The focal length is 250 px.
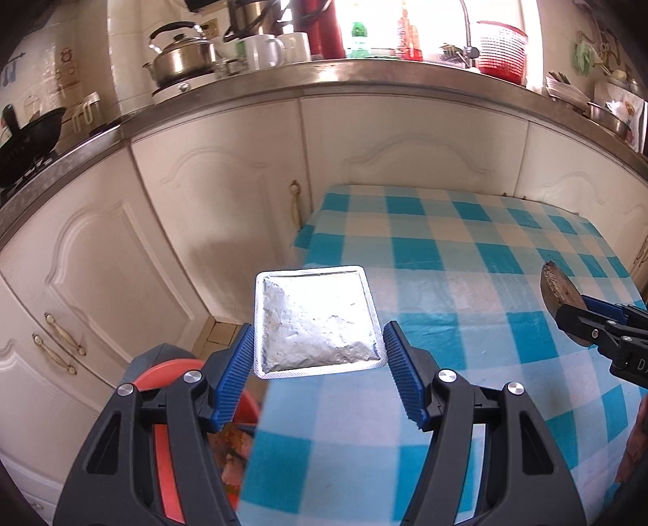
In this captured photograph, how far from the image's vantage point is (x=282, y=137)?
0.377 m

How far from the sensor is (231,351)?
0.301 ft

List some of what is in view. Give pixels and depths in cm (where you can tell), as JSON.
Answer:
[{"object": "flat silver foil packet", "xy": [318, 324], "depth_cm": 12.0}, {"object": "steel counter", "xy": [365, 81], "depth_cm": 28.0}, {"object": "red bin", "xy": [169, 473]}, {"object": "red basket", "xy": [500, 51]}, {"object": "kettle", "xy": [180, 61]}]

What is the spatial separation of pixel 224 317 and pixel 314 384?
743 mm

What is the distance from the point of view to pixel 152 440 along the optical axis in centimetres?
5.4

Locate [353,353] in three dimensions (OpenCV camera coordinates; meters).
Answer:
(0.015, 0.042, 0.111)

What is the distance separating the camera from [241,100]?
0.335 metres

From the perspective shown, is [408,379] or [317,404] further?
[317,404]

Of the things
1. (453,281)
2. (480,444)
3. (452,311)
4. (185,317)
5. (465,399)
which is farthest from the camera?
(185,317)

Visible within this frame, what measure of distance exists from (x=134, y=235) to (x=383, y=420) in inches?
24.47

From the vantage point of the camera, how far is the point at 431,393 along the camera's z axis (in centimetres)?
6.8

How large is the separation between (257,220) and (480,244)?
16.41 inches

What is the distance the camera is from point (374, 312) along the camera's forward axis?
0.414 feet

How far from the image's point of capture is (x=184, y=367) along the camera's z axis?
0.260m

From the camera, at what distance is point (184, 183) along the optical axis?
465 millimetres

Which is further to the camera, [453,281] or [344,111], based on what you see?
[344,111]

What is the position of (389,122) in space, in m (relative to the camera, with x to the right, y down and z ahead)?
(0.107, -0.223, 0.333)

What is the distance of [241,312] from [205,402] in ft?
2.454
